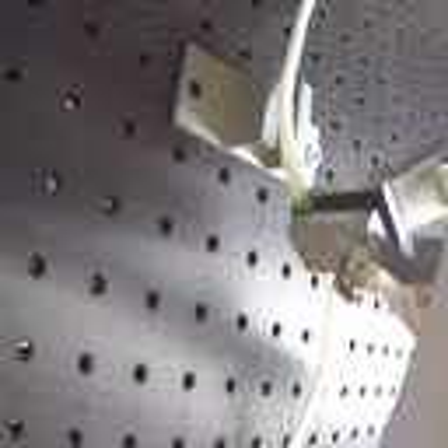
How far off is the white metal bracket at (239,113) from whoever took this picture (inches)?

6.3

